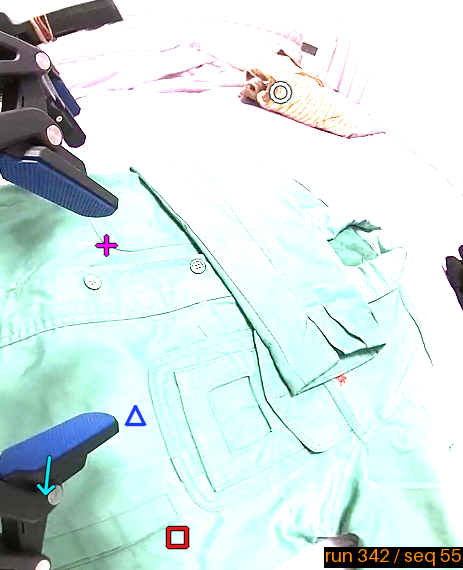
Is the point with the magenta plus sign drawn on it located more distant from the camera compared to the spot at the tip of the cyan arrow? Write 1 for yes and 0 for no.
1

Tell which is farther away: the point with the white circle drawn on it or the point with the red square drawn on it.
The point with the white circle drawn on it.

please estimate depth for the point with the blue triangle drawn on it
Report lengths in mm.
183 mm.

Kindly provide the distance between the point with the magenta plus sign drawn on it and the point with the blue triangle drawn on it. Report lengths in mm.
173 mm.

